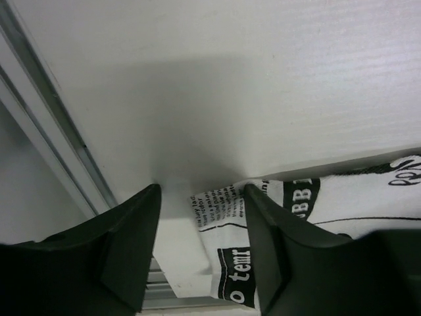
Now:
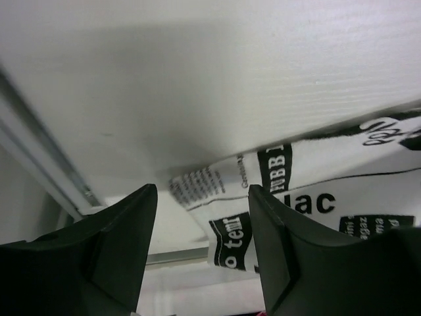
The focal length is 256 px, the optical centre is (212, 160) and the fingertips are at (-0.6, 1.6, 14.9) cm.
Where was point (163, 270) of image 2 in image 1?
[193, 313]
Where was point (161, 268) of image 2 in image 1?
[191, 312]
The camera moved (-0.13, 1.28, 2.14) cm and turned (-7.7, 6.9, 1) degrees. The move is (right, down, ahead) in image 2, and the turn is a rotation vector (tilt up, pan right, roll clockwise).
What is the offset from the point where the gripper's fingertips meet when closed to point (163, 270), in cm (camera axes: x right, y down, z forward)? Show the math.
Match in image 1: (193, 313)
Lens distortion: small
Corrected for the turn = (193, 313) rotated by (7.7, -6.9, -1) degrees = (166, 272)
Disparity in x = 166 - 163 = 3 px, too small to triangulate
Depth ≈ 26.4 cm
Right of the camera = (x - centre x) × depth / focal length = (163 - 212) × 26.4 / 256 = -5.1 cm
Down from the camera = (y - centre y) × depth / focal length = (270 - 160) × 26.4 / 256 = 11.3 cm
From the fingertips = (right, down, depth) - fingertips = (-5.1, 11.3, 26.4) - (-0.6, 1.6, 14.9) = (-4.5, 9.7, 11.5) cm
Between the fingers? no
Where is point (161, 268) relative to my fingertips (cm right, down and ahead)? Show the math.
Match in image 1: (191, 312)
Lens distortion: small
Corrected for the turn = (191, 312) rotated by (7.7, -6.9, -1) degrees = (164, 271)
Disparity in x = 164 - 161 = 3 px, too small to triangulate
Depth ≈ 25.9 cm
Right of the camera = (x - centre x) × depth / focal length = (161 - 212) × 25.9 / 256 = -5.2 cm
Down from the camera = (y - centre y) × depth / focal length = (268 - 160) × 25.9 / 256 = 10.9 cm
From the fingertips = (right, down, depth) - fingertips = (-5.2, 10.9, 25.9) - (-0.6, 1.6, 14.9) = (-4.6, 9.3, 11.0) cm
Between the fingers? no
